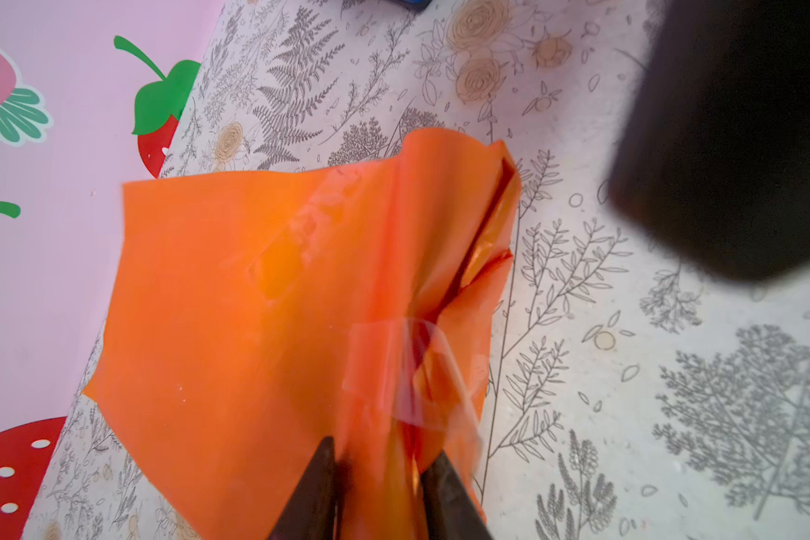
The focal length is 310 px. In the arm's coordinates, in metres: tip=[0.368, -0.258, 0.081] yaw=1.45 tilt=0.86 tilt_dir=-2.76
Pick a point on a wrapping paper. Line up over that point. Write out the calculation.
Wrapping paper: pixel (234, 350)
Where the gripper would land: (384, 448)
Offset right in the image: about -0.062 m
Offset up in the image: about 0.028 m
Image right, in the arm's axes = (cos(yaw), sin(yaw)) = (cos(1.45), sin(1.45)) = (0.121, 0.993)
Image up, in the arm's axes = (-sin(yaw), cos(yaw)) = (-0.993, 0.121)
Move = offset right * image right + offset up * image up = -0.062 * (0.121, 0.993) + 0.028 * (-0.993, 0.121) = (-0.035, -0.058) m
Target = tip + move = (0.368, -0.258) + (-0.035, -0.058) = (0.333, -0.316) m
Distance to move = sqrt((-0.035)^2 + (-0.058)^2) = 0.068 m
Lined up before moving (within 0.02 m)? 0.068 >= 0.02, so no
